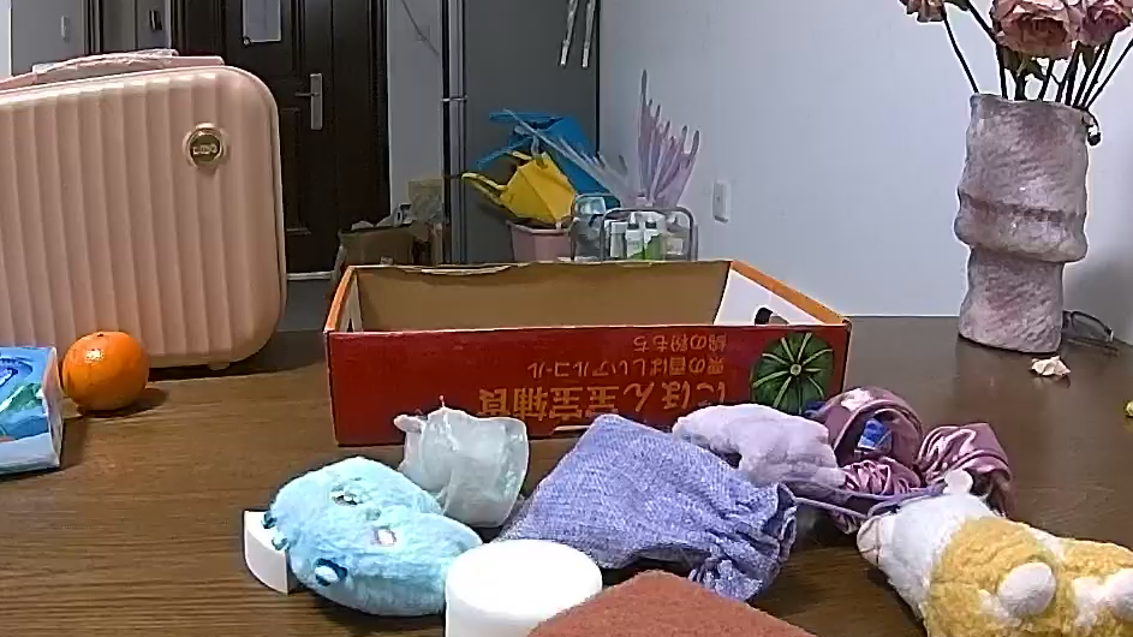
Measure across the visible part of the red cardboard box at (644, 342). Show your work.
Physical span: about 32.1 cm
Endpoints: (327, 357), (848, 334)
Span in pixels = sqrt((848 - 327)^2 + (357 - 334)^2) = 522 px
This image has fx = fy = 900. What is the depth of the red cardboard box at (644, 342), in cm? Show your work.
Depth = focal length * physical span / span in pixels = 900 * 32.1 / 522 = 55.3 cm
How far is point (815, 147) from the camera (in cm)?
157.3
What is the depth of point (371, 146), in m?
4.746
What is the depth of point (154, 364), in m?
0.662
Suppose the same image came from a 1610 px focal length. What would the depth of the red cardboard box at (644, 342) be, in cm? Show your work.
Depth = focal length * physical span / span in pixels = 1610 * 32.1 / 522 = 99.0 cm
